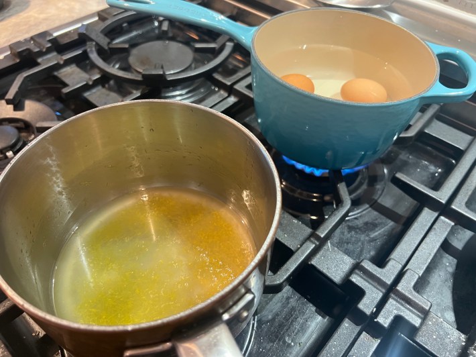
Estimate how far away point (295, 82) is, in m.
0.50
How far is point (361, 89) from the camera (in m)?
0.51
